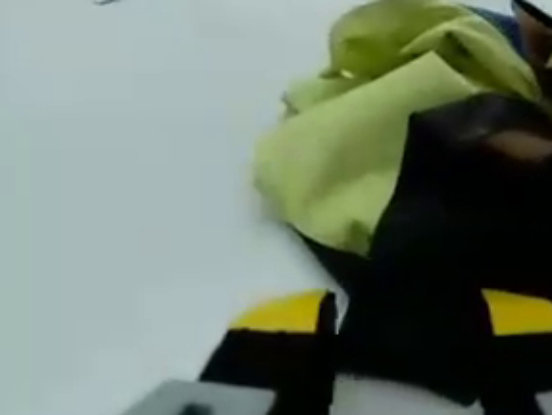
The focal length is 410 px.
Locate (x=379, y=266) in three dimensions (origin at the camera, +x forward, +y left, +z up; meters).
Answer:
(0.125, -0.032, -0.019)

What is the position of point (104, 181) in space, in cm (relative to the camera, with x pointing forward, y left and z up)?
(18.7, 8.5, 0.8)

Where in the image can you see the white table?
[20,154]

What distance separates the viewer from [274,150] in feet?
0.553

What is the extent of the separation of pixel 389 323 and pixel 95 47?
277 mm

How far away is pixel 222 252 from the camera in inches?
6.35

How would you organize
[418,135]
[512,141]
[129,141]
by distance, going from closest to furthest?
[512,141] → [418,135] → [129,141]

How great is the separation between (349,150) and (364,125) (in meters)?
0.011

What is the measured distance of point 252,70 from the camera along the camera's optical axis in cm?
24.2

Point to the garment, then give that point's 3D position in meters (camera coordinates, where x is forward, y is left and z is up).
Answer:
(472, 125), at (0.114, -0.061, 0.025)

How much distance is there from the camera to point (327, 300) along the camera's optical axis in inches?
4.74

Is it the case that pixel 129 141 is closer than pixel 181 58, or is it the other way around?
pixel 129 141

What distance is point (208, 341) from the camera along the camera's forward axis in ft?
0.453

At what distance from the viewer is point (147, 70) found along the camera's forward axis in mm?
247

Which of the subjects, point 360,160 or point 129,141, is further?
point 129,141

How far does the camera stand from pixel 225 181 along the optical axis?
18.4cm

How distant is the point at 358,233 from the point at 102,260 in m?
0.106

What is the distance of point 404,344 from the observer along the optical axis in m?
0.122
